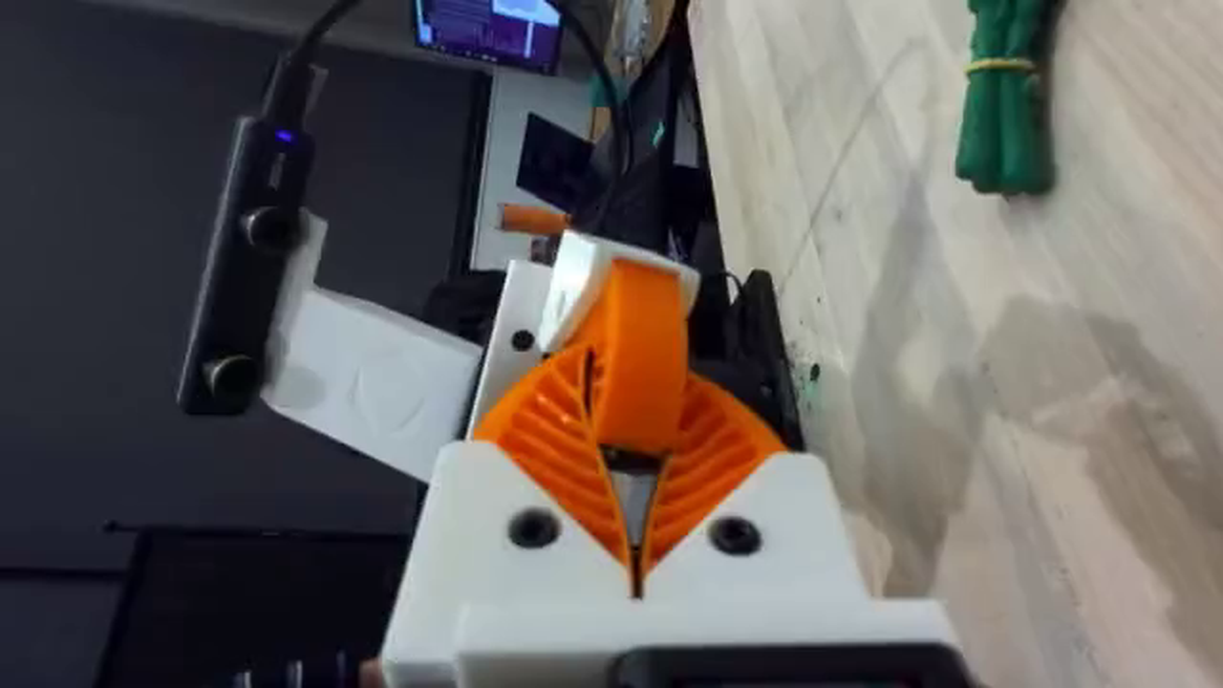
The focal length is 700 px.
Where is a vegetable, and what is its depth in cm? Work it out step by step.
Pixel: (1008, 96)
Opposite edges: (966, 96), (1046, 97)
Span in pixels = √((1046 − 966)² + (97 − 96)²) = 80 px
Physical span ≈ 2.8 cm
Distance from the camera = focal length × physical span ÷ span in pixels = 700 × 2.8 ÷ 80 = 24.5 cm
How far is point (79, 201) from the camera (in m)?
1.780
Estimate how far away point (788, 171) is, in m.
0.466
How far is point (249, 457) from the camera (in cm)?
180.8
